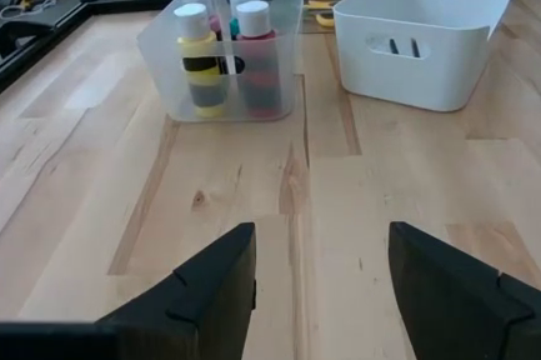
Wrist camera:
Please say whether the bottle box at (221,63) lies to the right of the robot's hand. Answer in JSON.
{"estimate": false}
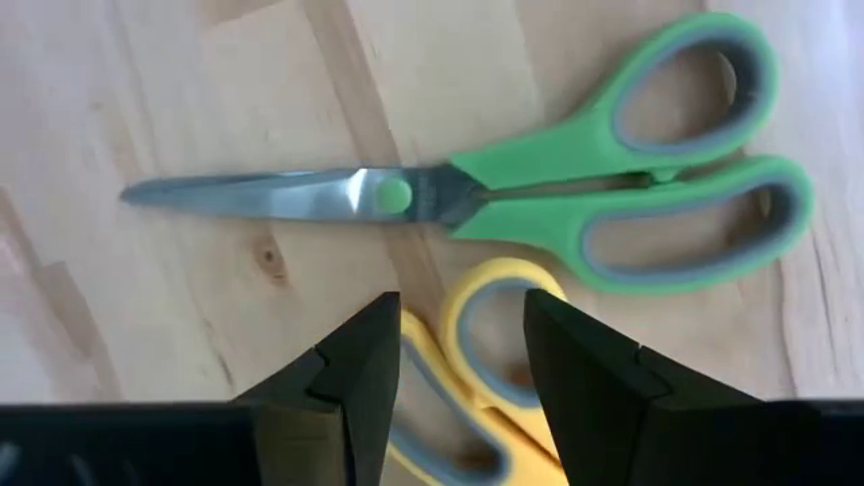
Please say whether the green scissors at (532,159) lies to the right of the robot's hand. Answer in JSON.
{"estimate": true}
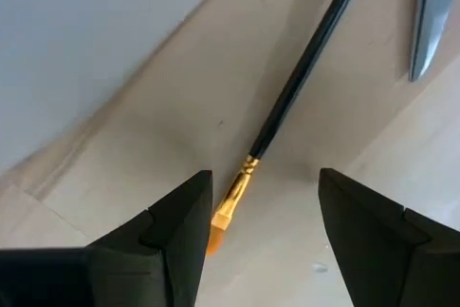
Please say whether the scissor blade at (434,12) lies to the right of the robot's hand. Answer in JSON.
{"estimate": true}
